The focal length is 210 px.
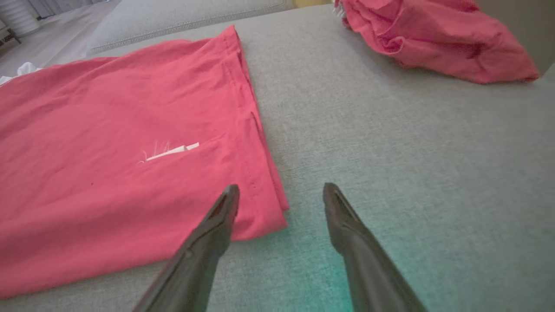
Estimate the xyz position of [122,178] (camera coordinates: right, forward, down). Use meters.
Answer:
(-0.104, 0.141, 0.004)

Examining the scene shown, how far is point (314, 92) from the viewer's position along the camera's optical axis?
18.4 centimetres

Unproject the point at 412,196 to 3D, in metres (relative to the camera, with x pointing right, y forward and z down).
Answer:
(0.082, 0.128, 0.014)

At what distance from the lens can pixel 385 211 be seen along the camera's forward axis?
0.124 meters

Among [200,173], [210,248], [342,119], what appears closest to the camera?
[210,248]

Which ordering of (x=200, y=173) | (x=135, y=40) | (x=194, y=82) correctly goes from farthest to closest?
(x=135, y=40) → (x=194, y=82) → (x=200, y=173)

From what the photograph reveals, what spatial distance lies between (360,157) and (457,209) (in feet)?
0.206

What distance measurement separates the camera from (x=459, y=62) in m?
0.178

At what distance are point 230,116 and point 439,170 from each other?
0.152 metres

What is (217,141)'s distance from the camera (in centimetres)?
14.9

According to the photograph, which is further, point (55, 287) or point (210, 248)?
point (55, 287)

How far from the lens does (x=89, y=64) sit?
0.758ft

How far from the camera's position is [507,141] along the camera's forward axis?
5.70 inches

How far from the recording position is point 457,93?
0.573 feet

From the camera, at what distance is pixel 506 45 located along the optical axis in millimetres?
164

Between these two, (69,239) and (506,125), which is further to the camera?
(506,125)

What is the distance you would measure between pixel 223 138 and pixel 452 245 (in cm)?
15.3

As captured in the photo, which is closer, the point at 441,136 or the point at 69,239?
the point at 69,239

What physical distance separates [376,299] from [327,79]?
18.3 centimetres

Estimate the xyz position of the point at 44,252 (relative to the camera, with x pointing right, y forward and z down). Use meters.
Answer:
(-0.139, 0.120, 0.048)

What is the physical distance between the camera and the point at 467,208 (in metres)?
0.122

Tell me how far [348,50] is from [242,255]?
0.744 ft

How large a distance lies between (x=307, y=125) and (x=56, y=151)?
203 mm
